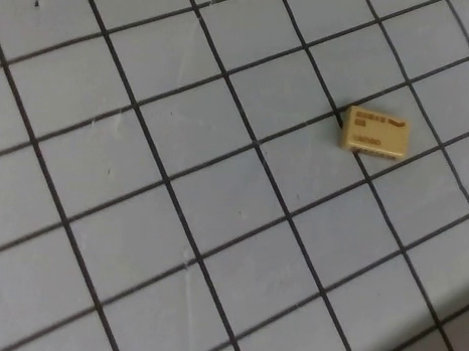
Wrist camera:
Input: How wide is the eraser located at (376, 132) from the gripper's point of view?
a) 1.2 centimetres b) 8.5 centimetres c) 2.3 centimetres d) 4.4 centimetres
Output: c) 2.3 centimetres
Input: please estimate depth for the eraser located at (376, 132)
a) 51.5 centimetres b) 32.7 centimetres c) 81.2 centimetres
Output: b) 32.7 centimetres
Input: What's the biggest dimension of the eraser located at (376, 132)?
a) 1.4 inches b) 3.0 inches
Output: a) 1.4 inches
